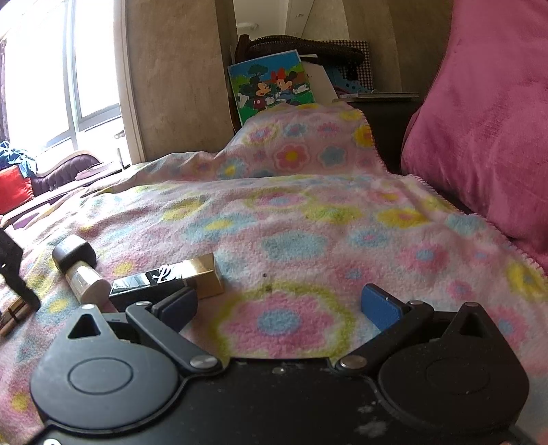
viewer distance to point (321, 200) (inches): 11.0
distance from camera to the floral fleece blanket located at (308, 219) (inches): 9.2
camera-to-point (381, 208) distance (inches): 9.8
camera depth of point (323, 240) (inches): 7.9
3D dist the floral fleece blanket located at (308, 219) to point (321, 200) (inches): 2.1
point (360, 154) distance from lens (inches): 18.6
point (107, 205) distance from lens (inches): 16.0
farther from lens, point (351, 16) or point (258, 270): point (351, 16)
